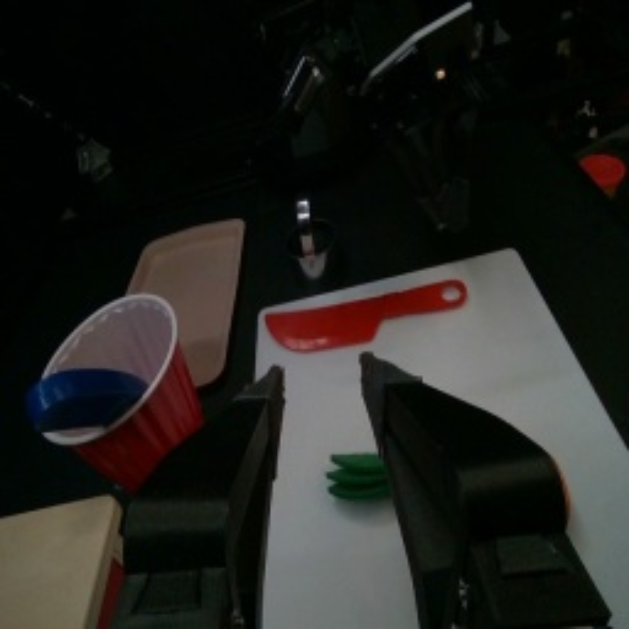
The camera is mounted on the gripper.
- Which of the red plastic cup located at (170, 426) or the white board located at (504, 320) is the shorter distance from the camera?
- The red plastic cup
- Which of pixel (509, 332) or the blue utensil located at (74, 394) is the shorter distance from the camera?
- The blue utensil located at (74, 394)
- Which of pixel (463, 357) or pixel (305, 146) is the shorter distance from the camera?
- Pixel (463, 357)
- Which of pixel (337, 423) or pixel (364, 514) is the shorter distance from the camera?
- Pixel (364, 514)
- Distance of pixel (124, 305) from the lens?
- 36.0 cm
- What's the camera's distance to pixel (534, 325)?
- 37.2 cm
